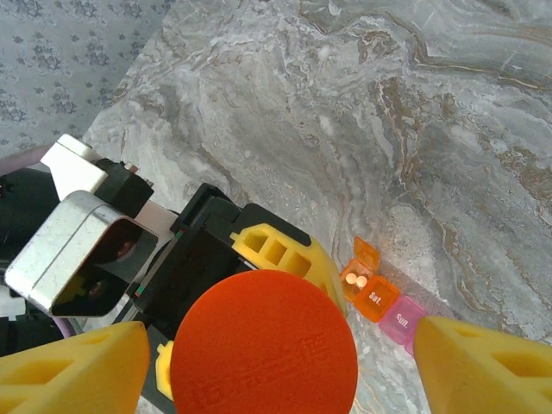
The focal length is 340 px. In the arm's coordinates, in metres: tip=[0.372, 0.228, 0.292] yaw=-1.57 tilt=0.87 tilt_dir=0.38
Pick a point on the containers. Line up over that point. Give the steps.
Containers: at (379, 297)
Going straight down, the gripper lands at: (281, 334)
Offset right in the picture ≈ -0.006 m (as if seen from straight overhead; perspective puts the point's pixel right of the landing spot)
Offset up in the picture ≈ 0.029 m
Picture right, in the arm's axes = (cos(yaw), sin(yaw)) = (cos(-1.57), sin(-1.57)) = (0.001, -1.000)
Picture up, in the arm's axes = (-sin(yaw), cos(yaw)) = (1.000, 0.001)
Move = offset right * picture right + offset up * picture up = -0.006 * (0.001, -1.000) + 0.029 * (1.000, 0.001) = (0.029, 0.006) m
Goal = tip + move = (0.372, 0.228) + (0.029, 0.006) = (0.401, 0.234) m
Distance to move = sqrt(0.029^2 + 0.006^2) = 0.030 m
Lined up to begin with (within 0.02 m)? 0.030 >= 0.02, so no
